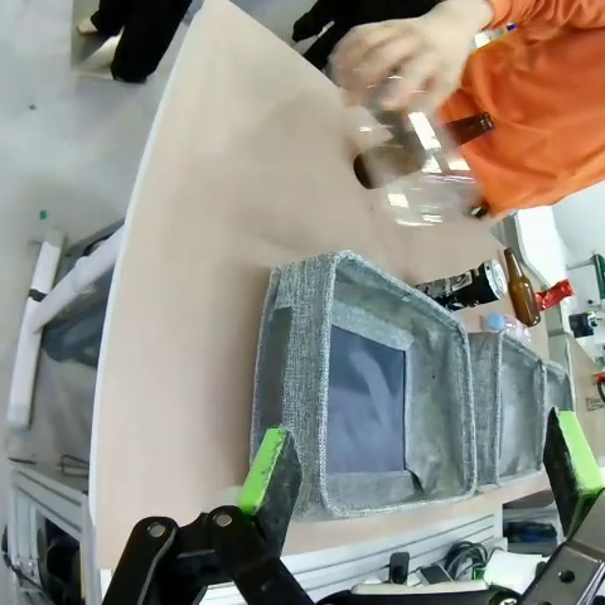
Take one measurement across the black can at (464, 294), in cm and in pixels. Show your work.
True size ~ 4.6 cm
Endpoints: (458, 274), (469, 307)
Size in pixels = sqrt((469 - 458)**2 + (307 - 274)**2) = 35 px
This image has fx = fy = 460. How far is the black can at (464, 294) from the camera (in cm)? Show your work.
Depth = focal length * true size / size in pixels = 460 * 4.6 / 35 = 60.5 cm
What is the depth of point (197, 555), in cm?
9.0
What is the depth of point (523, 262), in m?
1.284
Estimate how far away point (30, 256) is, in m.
0.976
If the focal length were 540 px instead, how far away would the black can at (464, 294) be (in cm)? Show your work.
Depth = focal length * true size / size in pixels = 540 * 4.6 / 35 = 71.0 cm
